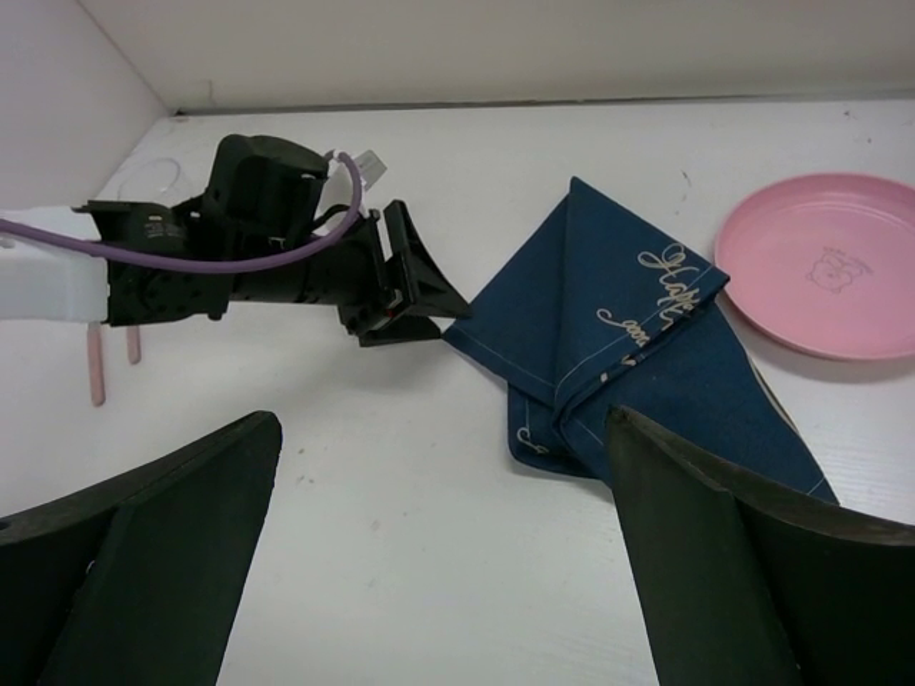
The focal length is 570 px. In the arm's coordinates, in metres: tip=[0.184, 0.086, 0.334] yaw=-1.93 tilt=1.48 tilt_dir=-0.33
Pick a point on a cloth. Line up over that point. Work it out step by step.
Cloth: pixel (598, 320)
Where the gripper would land: (563, 618)
Gap right in the image: about 0.056 m
Gap up in the image: about 0.207 m
Image right, in the arm's axes = (cos(yaw), sin(yaw)) = (cos(-1.93), sin(-1.93)) = (-0.352, -0.936)
Image up, in the arm's axes = (-sin(yaw), cos(yaw)) = (0.936, -0.352)
Move = gap right * image right + gap up * image up = 0.056 * (-0.352, -0.936) + 0.207 * (0.936, -0.352) = (0.174, -0.125) m
Goal = tip + move = (0.184, 0.086) + (0.174, -0.125) = (0.358, -0.039) m
Length of the move = sqrt(0.174^2 + (-0.125)^2) = 0.214 m
Already lined up (within 0.02 m)? 0.214 >= 0.02, so no
